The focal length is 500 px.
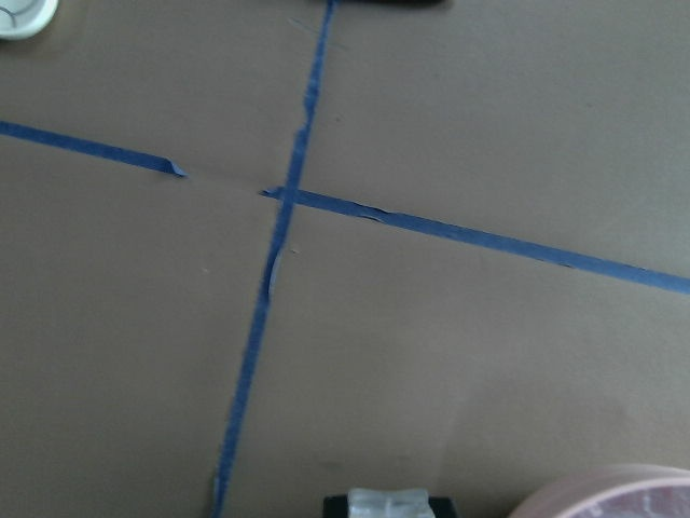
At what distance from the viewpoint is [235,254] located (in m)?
0.35

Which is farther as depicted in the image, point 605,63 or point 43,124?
point 43,124

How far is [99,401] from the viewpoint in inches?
13.75

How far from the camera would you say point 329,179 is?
1.127 ft

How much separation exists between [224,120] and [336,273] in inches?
5.25

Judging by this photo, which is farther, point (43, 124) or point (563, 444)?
point (43, 124)

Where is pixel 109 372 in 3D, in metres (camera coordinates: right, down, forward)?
(-0.166, 0.081, 0.349)

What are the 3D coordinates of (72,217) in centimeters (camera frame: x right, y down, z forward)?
(-19.5, -2.8, 35.5)

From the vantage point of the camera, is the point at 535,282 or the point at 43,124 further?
the point at 43,124

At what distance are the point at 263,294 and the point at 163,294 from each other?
71mm

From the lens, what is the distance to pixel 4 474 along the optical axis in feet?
1.16

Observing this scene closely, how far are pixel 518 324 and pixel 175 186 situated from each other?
0.25 m

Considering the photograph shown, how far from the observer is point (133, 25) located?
0.36m

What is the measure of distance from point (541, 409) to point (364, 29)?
0.929 ft

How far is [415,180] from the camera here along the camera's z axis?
0.34 metres

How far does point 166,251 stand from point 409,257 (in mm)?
169

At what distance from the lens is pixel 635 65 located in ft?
1.09

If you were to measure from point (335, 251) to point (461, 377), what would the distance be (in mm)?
119

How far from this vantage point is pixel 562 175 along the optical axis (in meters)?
0.33

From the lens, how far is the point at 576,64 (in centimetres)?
33.5

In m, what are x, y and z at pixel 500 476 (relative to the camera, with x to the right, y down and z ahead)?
(0.102, 0.145, 0.329)
